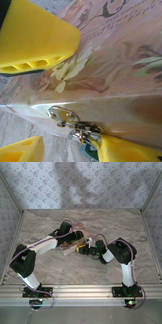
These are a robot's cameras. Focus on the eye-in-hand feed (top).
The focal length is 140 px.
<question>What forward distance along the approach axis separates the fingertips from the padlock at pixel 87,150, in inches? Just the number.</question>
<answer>0.5</answer>
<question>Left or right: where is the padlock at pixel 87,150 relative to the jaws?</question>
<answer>right</answer>
